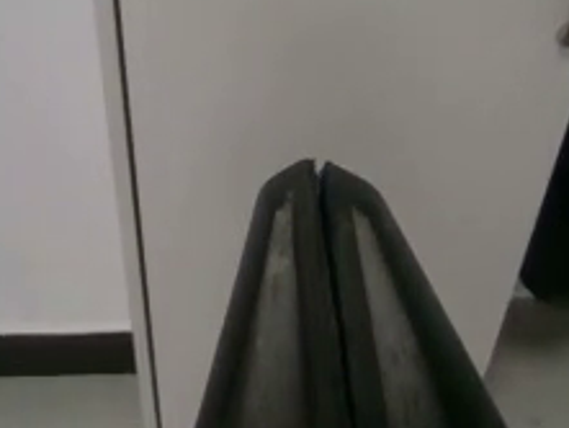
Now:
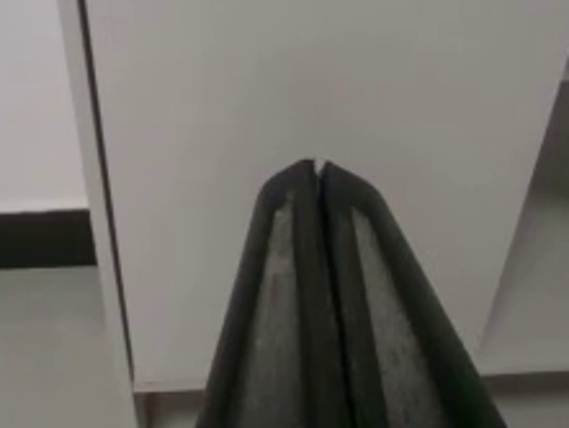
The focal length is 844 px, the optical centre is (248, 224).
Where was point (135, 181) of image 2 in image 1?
[184, 396]
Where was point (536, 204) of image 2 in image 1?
[502, 349]
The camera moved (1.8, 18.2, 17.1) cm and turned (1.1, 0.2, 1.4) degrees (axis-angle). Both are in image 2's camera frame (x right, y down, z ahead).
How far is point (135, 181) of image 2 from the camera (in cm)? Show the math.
Same point in image 1: (184, 396)
Lens distortion: small
Corrected for the turn = (184, 396) rotated by (-1.1, -0.2, -1.4) degrees = (185, 415)
Parallax in y = 415 - 181 = 234 px
Pixels from centre = 415 - 224 = 191 px
Depth = (focal length * move down - pixels from centre * move ahead) / parallax = (844 * 18.2 - 191 * 17.1) / 234 = (15360.8 - 3266.1) / 234 = 12094.7 / 234 = 51.7 cm
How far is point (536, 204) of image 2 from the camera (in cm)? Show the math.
Same point in image 1: (502, 349)
Lens distortion: small
Corrected for the turn = (502, 349) rotated by (-1.1, -0.2, -1.4) degrees = (503, 359)
Parallax in y = 359 - 204 = 155 px
Pixels from centre = 359 - 224 = 135 px
Depth = (focal length * move down - pixels from centre * move ahead) / parallax = (844 * 18.2 - 135 * 17.1) / 155 = (15360.8 - 2308.5) / 155 = 13052.3 / 155 = 84.2 cm
